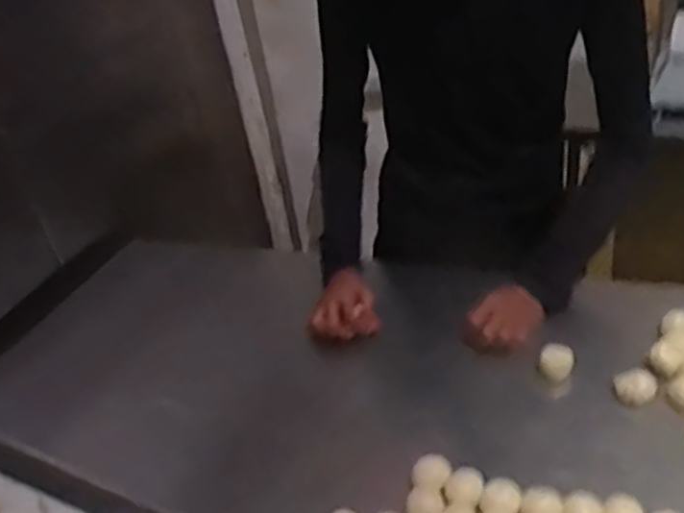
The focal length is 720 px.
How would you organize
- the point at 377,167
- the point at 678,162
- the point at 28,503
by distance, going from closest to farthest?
the point at 28,503 < the point at 377,167 < the point at 678,162

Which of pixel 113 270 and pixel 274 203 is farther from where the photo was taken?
pixel 274 203

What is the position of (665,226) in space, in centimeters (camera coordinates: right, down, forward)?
(82.9, -7.8, 180.7)

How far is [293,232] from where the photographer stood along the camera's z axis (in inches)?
86.15

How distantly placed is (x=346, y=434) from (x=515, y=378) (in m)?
0.233

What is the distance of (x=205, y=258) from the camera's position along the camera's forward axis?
1.399m

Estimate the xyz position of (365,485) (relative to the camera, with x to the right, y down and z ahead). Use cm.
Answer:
(3.0, 29.1, 91.6)

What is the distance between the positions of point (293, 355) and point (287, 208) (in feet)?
3.497

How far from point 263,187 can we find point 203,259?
695 mm

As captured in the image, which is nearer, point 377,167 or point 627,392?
point 627,392

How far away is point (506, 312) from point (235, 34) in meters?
1.000

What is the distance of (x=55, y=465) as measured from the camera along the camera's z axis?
2.855 feet

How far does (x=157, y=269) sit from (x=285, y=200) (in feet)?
2.527

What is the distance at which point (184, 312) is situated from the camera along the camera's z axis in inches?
49.80

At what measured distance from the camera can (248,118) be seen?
1.862m

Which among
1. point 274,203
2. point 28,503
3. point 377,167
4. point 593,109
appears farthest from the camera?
point 274,203

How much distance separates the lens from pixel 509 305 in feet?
3.247

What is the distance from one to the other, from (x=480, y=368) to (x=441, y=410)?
0.253ft

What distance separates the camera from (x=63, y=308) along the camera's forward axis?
1.295 m

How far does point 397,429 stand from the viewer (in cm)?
93.8

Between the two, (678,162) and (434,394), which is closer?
(434,394)

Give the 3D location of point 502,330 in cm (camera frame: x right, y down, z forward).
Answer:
(21.8, 10.1, 96.8)

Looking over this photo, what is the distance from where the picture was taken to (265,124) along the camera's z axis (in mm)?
1859
